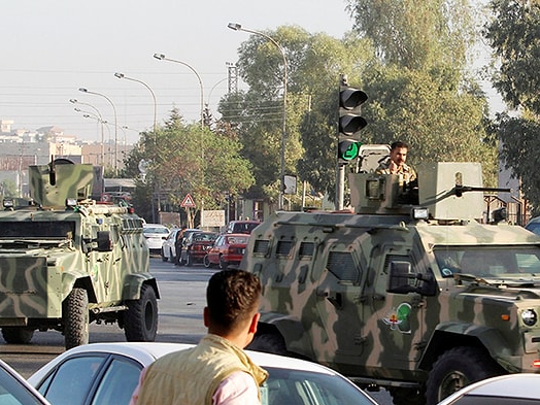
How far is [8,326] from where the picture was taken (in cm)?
1810

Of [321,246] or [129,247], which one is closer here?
[321,246]

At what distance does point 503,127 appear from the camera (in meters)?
44.9

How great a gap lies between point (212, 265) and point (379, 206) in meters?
35.7

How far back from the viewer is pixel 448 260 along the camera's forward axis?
1225 cm

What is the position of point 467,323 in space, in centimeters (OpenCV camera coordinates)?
(158, 97, 1128)

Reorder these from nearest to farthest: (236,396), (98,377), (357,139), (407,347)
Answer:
1. (236,396)
2. (98,377)
3. (407,347)
4. (357,139)

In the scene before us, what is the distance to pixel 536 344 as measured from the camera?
10.9 metres

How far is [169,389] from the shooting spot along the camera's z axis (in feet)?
14.6

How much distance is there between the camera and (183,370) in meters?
4.42

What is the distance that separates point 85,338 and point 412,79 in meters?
43.5

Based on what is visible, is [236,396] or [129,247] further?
[129,247]

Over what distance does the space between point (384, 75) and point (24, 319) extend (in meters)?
45.9

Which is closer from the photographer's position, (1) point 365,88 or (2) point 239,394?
(2) point 239,394

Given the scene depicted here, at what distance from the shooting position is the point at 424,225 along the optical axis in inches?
500

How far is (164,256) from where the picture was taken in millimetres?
56638

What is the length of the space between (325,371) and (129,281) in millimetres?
13573

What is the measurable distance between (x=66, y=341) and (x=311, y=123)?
4938 cm

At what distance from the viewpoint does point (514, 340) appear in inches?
429

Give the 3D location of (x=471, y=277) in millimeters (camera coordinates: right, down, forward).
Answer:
(1696, 633, 11865)

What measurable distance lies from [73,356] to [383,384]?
5202 mm

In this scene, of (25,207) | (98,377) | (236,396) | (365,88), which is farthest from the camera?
(365,88)

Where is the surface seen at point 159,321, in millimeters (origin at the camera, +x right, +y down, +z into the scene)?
(-1915, 2049, 24456)
